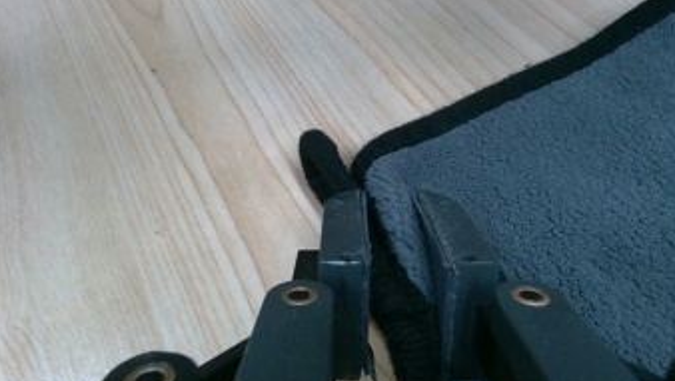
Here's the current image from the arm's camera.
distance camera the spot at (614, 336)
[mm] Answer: 83 millimeters
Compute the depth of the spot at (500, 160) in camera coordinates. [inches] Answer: 4.4 inches
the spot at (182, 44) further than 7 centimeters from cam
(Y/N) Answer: Y
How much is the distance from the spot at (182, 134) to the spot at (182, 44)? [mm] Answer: 42 millimeters
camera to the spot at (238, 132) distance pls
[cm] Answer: 14.2 centimeters
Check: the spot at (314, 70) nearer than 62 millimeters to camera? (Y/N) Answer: N
